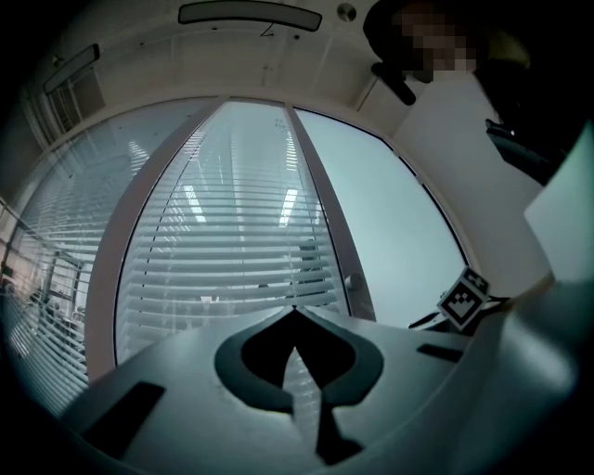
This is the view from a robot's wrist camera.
Prompt: From the camera, how far is point (374, 154)?
A: 1350 millimeters B: 701 millimeters
Response: B

Prompt: From this vantage point, how far off is point (358, 137)?
A: 1186 millimeters B: 788 millimeters
Response: B

Prompt: Which is nearer to the camera, would you say: point (408, 129) or point (239, 239)?
A: point (408, 129) B: point (239, 239)
Response: B

Prompt: I'd like to know the distance between point (397, 247) and point (374, 154).
A: 647 millimeters B: 1014 millimeters
Response: A

Prompt: Tell me how far into the scene point (272, 286) sits, measured from the camera.
A: 214 millimeters B: 397 millimeters C: 733 millimeters D: 116 millimeters
Response: A

Prompt: does point (397, 247) exceed 900 millimeters in distance from the camera
A: No B: Yes
Response: A

